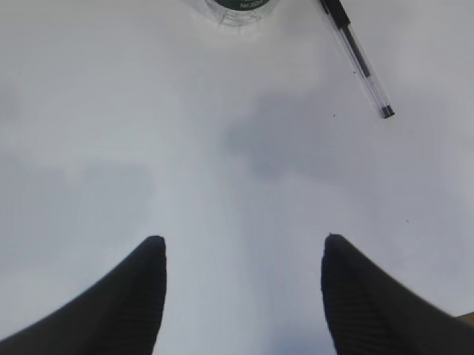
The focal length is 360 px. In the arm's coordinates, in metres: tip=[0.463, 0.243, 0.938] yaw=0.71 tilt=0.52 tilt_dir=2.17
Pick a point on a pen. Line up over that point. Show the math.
Pen: at (359, 58)
Going straight down, the gripper lands at: (227, 237)
Gap right in the image ~ 0.106 m
Gap up in the image ~ 0.145 m
Image right, in the arm's axes = (cos(yaw), sin(yaw)) = (cos(0.71), sin(0.71)) = (0.758, 0.652)
Image up, in the arm's axes = (-sin(yaw), cos(yaw)) = (-0.652, 0.758)
Move = gap right * image right + gap up * image up = 0.106 * (0.758, 0.652) + 0.145 * (-0.652, 0.758) = (-0.014, 0.179) m
Goal = tip + move = (0.463, 0.243) + (-0.014, 0.179) = (0.449, 0.422) m
Distance to move = sqrt((-0.014)**2 + 0.179**2) = 0.180 m
Lined up before moving (within 0.02 m)? 0.180 >= 0.02, so no
